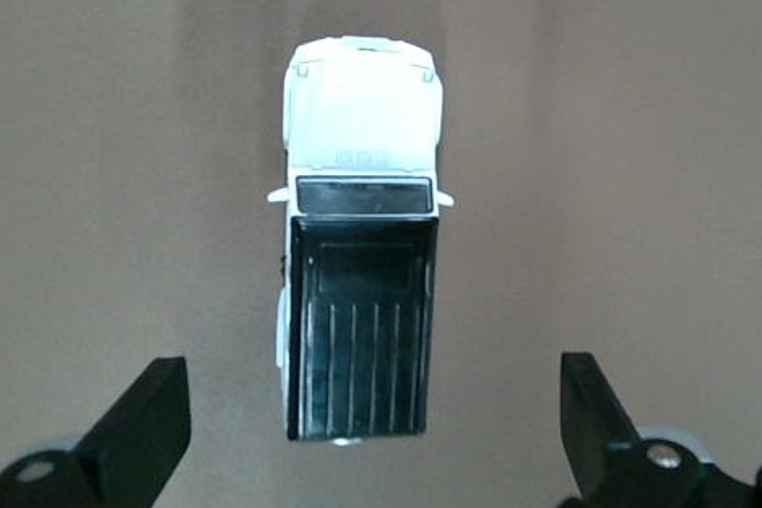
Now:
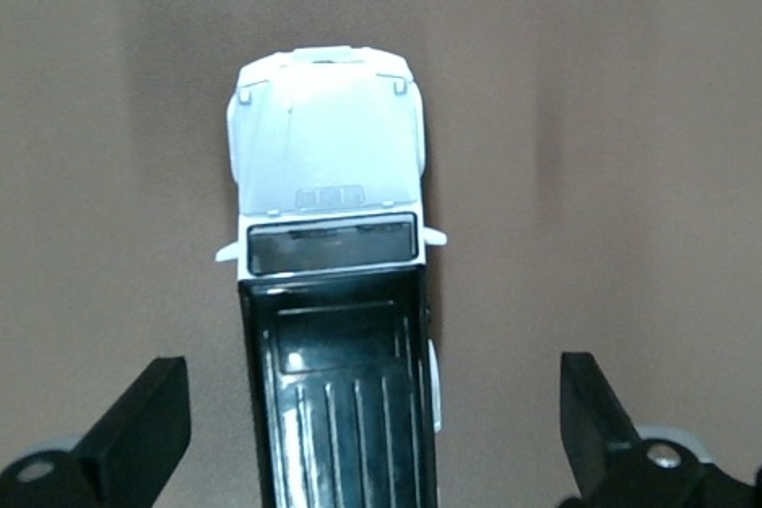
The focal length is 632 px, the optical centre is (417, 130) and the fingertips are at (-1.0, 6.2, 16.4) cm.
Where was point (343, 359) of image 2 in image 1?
[368, 286]
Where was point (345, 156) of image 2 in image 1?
[378, 127]
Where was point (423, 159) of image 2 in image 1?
[439, 135]
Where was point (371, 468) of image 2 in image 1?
[378, 376]
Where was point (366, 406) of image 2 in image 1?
[381, 325]
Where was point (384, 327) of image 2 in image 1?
[402, 263]
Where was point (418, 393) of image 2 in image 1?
[422, 319]
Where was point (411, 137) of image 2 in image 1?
[432, 116]
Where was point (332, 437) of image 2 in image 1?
[351, 348]
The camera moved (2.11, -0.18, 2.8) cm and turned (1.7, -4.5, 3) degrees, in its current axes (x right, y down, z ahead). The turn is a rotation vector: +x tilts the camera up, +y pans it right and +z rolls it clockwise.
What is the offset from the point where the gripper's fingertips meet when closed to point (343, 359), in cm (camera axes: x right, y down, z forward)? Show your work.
Match in image 1: (368, 286)
Lens distortion: small
Corrected for the turn = (368, 286) rotated by (-1.7, 4.5, -3) degrees = (426, 307)
Shift in x = 426 - 343 = 83 px
Pixels from centre = 426 - 417 = 9 px
Depth = (focal length * move right - pixels from centre * move ahead) / shift = (632 * 2.11 - 9 * 2.8) / 83 = (1333.52 - 25.2) / 83 = 1308.32 / 83 = 15.8 cm
Right of the camera = (x - centre x) * depth / focal length = (343 - 417) * 15.8 / 632 = -1.9 cm
Down from the camera = (y - centre y) * depth / focal length = (359 - 130) * 15.8 / 632 = 5.7 cm
Offset = (right, down, depth) - fingertips = (-1.9, 5.7, 15.8) - (-1.0, 6.2, 16.4) = (-0.9, -0.5, -0.6) cm
Between the fingers? yes
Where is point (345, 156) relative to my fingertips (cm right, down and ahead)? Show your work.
Match in image 1: (378, 127)
Lens distortion: small
Corrected for the turn = (378, 127) rotated by (-1.7, 4.5, -3) degrees = (428, 146)
Shift in x = 428 - 345 = 83 px
Pixels from centre = 428 - 417 = 11 px
Depth = (focal length * move right - pixels from centre * move ahead) / shift = (632 * 2.11 - 11 * 2.8) / 83 = (1333.52 - 30.8) / 83 = 1302.72 / 83 = 15.7 cm
Right of the camera = (x - centre x) * depth / focal length = (345 - 417) * 15.7 / 632 = -1.8 cm
Down from the camera = (y - centre y) * depth / focal length = (156 - 130) * 15.7 / 632 = 0.6 cm
Offset = (right, down, depth) - fingertips = (-1.8, 0.6, 15.7) - (-1.0, 6.2, 16.4) = (-0.8, -5.6, -0.7) cm
Between the fingers? no
